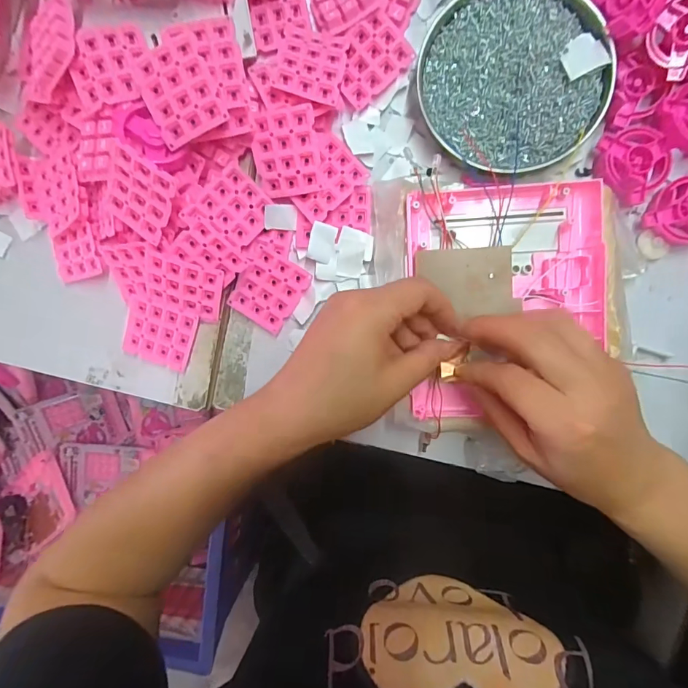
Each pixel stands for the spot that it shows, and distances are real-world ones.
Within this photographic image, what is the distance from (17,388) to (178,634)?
511mm

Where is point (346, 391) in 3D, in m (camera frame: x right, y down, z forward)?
(0.001, 0.027, 0.234)

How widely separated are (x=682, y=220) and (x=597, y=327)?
0.365 ft

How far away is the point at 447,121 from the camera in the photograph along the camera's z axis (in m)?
0.321

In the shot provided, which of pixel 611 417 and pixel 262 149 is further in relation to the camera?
pixel 262 149

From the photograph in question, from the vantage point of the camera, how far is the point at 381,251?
31.8cm

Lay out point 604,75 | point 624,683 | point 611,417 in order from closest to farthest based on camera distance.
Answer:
point 611,417, point 624,683, point 604,75

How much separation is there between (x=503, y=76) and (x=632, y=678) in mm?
408

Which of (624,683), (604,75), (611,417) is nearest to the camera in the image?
(611,417)

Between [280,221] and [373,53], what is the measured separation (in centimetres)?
14.5

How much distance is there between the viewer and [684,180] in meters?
0.303

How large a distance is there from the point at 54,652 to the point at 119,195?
11.49 inches

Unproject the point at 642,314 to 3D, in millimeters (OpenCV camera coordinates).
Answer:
(236, -23, 327)

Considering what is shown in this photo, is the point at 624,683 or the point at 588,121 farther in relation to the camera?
the point at 588,121

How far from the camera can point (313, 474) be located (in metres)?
0.439

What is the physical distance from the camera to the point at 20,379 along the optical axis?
2.351 feet

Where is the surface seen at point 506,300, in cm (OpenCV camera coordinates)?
(11.7, -3.1, 29.7)

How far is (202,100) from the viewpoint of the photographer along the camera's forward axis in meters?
0.282

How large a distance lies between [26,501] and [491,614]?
32.61 inches

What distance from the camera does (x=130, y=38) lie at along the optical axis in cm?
30.1

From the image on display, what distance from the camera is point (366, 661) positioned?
213 mm

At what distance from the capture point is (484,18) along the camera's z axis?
307 mm

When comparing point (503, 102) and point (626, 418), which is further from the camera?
point (503, 102)
